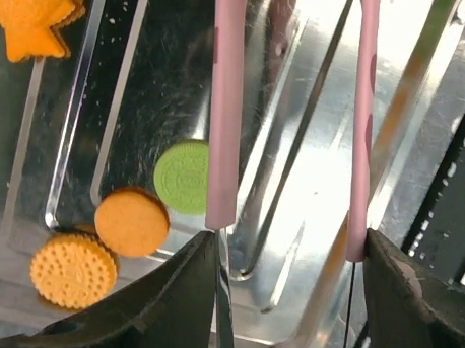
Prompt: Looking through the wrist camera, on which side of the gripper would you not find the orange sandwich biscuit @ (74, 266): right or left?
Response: right

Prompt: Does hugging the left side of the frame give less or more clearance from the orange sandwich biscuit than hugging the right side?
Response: less

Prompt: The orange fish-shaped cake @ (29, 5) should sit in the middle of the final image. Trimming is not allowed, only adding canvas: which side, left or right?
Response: left

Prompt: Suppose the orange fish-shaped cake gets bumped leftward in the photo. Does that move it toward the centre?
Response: no

